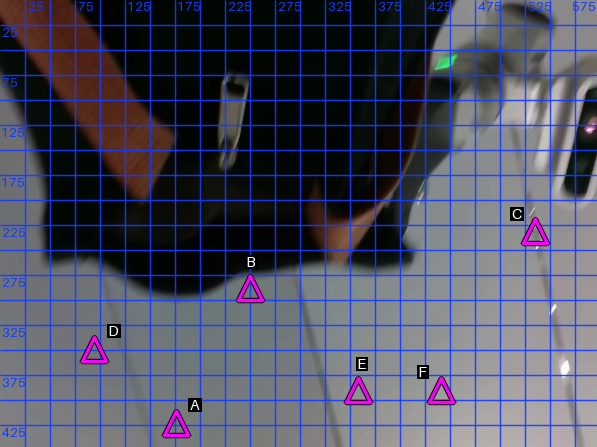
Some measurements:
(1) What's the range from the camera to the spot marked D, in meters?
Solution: 0.610 m
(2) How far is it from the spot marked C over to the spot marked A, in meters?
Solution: 0.543 m
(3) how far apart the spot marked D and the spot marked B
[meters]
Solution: 0.286 m
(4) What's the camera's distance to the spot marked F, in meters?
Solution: 0.893 m
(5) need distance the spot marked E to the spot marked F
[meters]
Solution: 0.136 m
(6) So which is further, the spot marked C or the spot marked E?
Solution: the spot marked E
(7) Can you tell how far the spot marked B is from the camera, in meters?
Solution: 0.852 m
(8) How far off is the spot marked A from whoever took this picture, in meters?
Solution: 0.689 m
